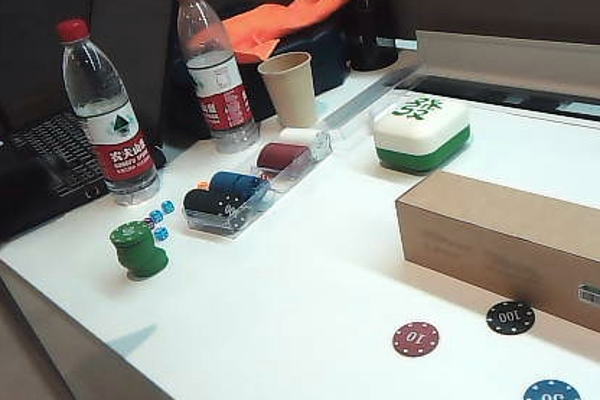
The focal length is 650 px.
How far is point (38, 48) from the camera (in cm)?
282.2
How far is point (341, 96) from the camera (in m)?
1.014
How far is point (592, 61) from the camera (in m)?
0.849
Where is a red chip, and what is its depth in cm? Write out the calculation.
Position in the image: (416, 337)
Edge pixels: (393, 339), (439, 339)
Size in pixels = 439 − 393 = 46 px
Real size ≈ 3.8 cm
Distance from the camera = focal length × real size / size in pixels = 650 × 3.8 / 46 = 53.7 cm
